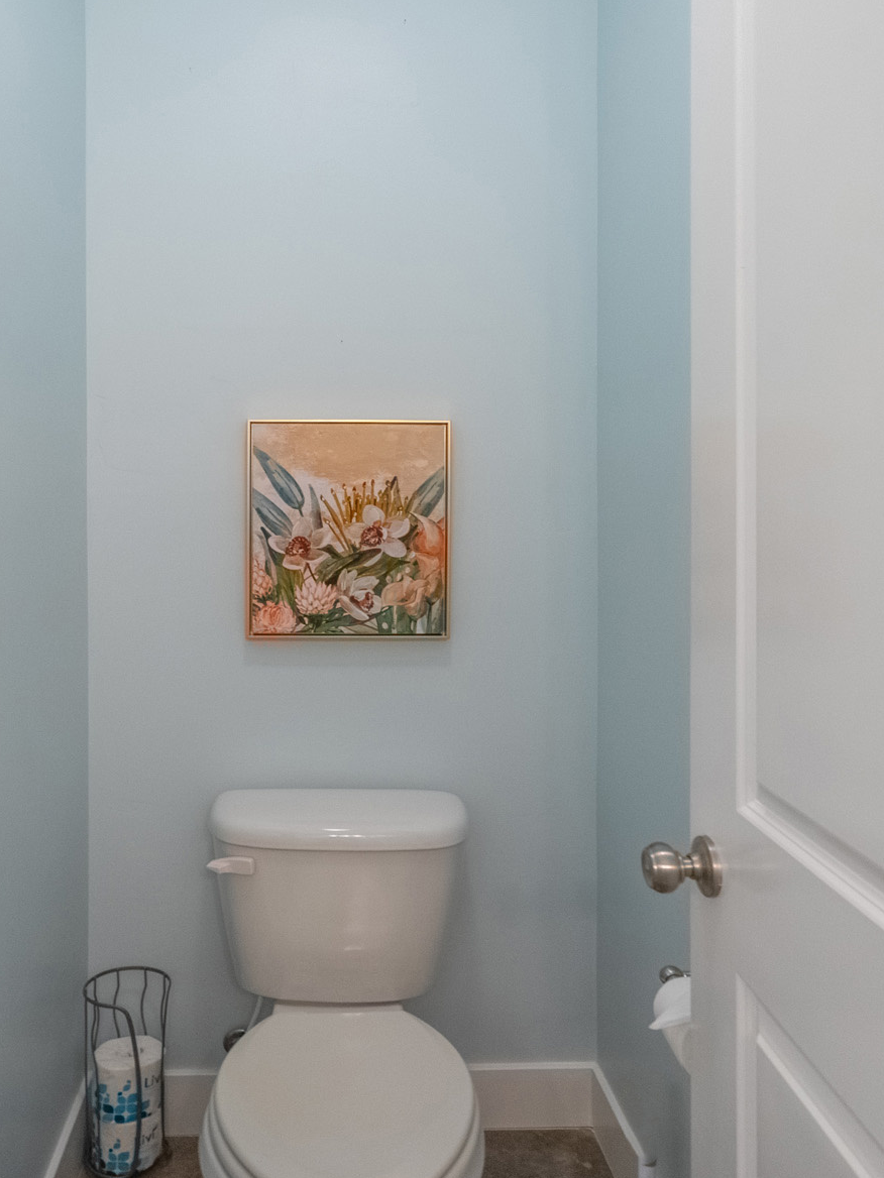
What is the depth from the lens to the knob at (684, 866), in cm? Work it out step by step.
Opposite edges: (640, 865), (723, 865)
Actual size parallel to the image plane: about 9.0 cm
Size in pixels = 723 - 640 = 83 px
Focal length: about 900 px
Depth = focal length * actual size / size in pixels = 900 * 9.0 / 83 = 97.6 cm
